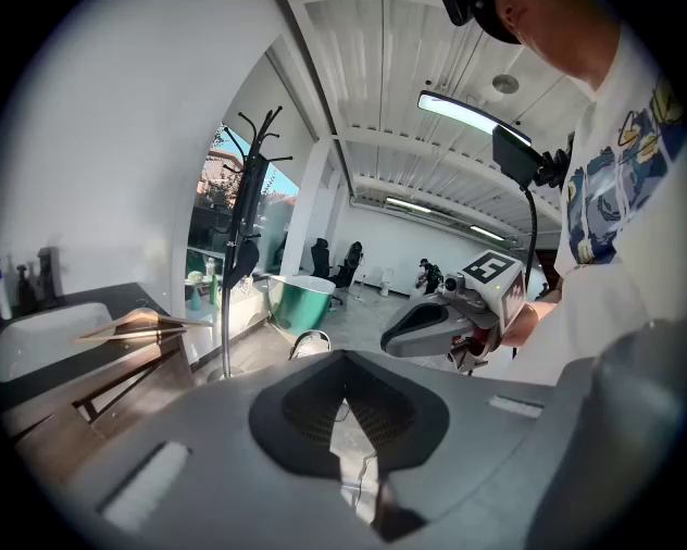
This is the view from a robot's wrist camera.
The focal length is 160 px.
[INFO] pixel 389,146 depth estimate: 192 cm
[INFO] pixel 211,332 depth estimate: 105 cm
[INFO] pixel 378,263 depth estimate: 435 cm
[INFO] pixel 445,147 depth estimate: 167 cm
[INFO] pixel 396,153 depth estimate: 221 cm
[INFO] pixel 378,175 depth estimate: 320 cm
